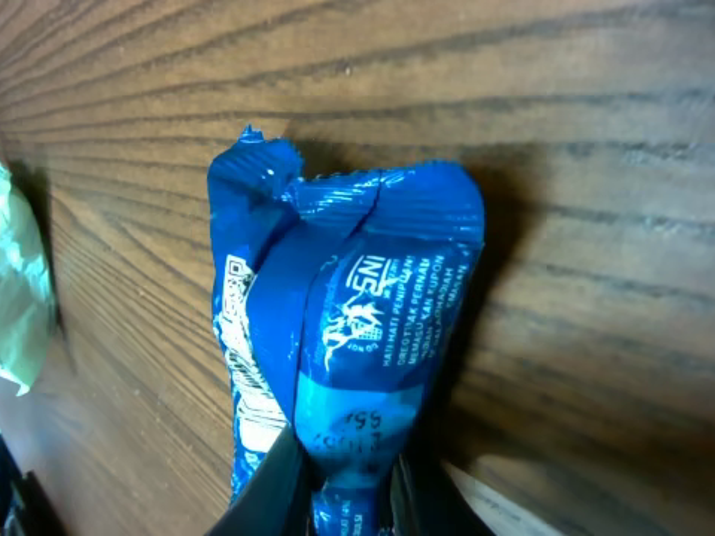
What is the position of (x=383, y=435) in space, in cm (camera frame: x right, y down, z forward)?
(0.4, 2.5, 7.3)

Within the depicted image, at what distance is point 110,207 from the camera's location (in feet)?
0.612

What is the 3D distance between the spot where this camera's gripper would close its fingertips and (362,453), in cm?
2.2

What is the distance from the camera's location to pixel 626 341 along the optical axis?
2.69 inches

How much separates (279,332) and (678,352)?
0.182 ft

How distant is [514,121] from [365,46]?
0.105 ft

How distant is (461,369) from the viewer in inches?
3.52

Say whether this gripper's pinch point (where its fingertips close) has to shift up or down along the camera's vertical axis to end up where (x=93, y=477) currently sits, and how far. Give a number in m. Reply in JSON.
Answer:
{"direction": "down", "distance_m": 0.106}

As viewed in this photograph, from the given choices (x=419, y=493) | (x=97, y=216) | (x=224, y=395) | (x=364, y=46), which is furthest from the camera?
(x=97, y=216)

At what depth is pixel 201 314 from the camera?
155 mm

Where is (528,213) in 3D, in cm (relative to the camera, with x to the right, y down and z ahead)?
(2.6, -0.8, 7.4)

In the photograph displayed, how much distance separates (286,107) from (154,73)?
0.200 ft

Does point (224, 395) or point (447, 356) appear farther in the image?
point (224, 395)

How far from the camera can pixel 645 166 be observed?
6.2 centimetres

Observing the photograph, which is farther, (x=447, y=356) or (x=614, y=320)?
(x=447, y=356)

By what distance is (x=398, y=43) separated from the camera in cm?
8.2

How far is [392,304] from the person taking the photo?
0.067 metres

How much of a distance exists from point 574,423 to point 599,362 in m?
0.012

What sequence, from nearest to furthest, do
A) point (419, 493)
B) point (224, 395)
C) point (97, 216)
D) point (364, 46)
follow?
point (419, 493) → point (364, 46) → point (224, 395) → point (97, 216)

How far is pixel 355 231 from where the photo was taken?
0.073 m

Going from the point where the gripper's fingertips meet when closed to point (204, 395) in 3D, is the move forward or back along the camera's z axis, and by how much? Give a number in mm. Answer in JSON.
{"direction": "forward", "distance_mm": 73}

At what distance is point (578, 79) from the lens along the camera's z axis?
64 millimetres

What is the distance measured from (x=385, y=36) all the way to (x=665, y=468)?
0.080 meters

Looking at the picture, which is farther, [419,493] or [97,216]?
[97,216]

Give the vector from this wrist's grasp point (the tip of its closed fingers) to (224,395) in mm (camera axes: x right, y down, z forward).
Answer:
(-42, 7, 62)

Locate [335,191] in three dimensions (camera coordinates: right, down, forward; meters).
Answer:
(-0.003, -0.012, 0.077)

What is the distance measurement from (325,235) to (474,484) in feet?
0.188
